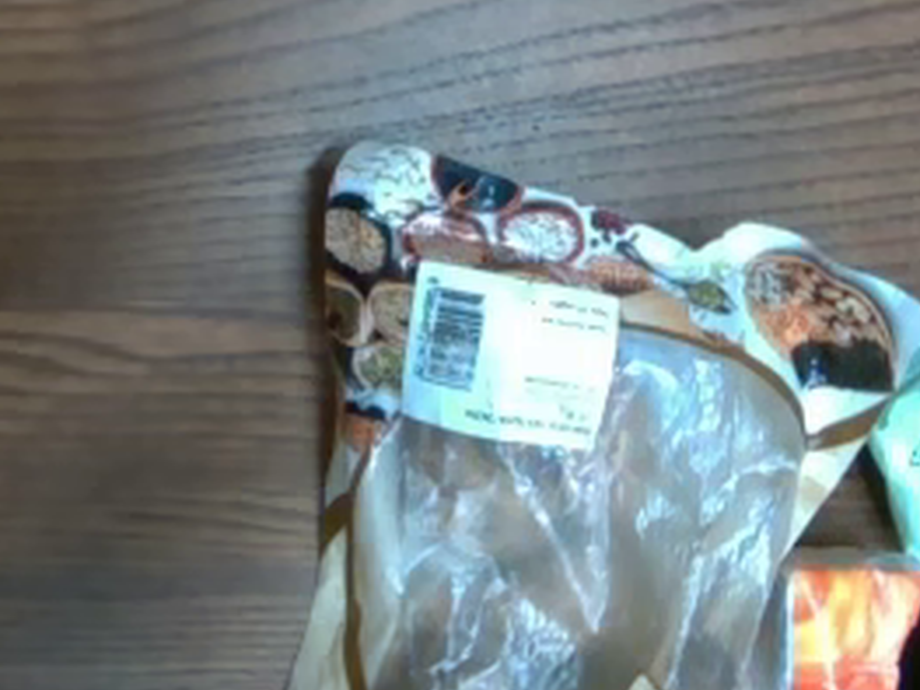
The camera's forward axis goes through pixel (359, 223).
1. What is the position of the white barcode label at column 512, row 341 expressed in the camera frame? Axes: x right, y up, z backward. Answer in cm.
(3.6, -2.8, -27.0)
